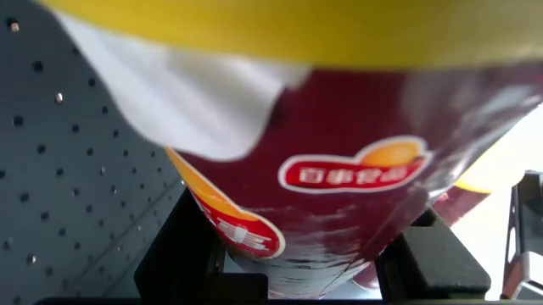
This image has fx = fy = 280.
How far away does the point at (15, 126) sit from the point where this was shot?
(a) 15.5 cm (b) 9.8 cm
(a) 15.5 cm
Give an estimate of the distance between the point at (76, 210) and the point at (73, 285).
(a) 20.1 cm (b) 12.4 cm (c) 7.6 cm (d) 4.7 cm
(c) 7.6 cm
Where along the depth axis is the point at (509, 265), counting from the camera?
(a) 28.7 cm (b) 44.9 cm
(b) 44.9 cm
For the point at (76, 210) and the point at (517, 195), whose distance to the camera is larger?
(a) the point at (76, 210) (b) the point at (517, 195)
(b) the point at (517, 195)
Which is the closer of the two, the point at (8, 158) or the point at (73, 285)?
(a) the point at (73, 285) (b) the point at (8, 158)
(b) the point at (8, 158)
Give the depth of the point at (510, 269) relative to the camera.
(a) 44.3 cm (b) 153.7 cm (c) 67.1 cm (d) 101.5 cm
(a) 44.3 cm
Compute the norm of the vector from the point at (509, 265) to the point at (15, 126).
(a) 113.5 cm (b) 36.4 cm (c) 200.5 cm (d) 64.3 cm
(d) 64.3 cm
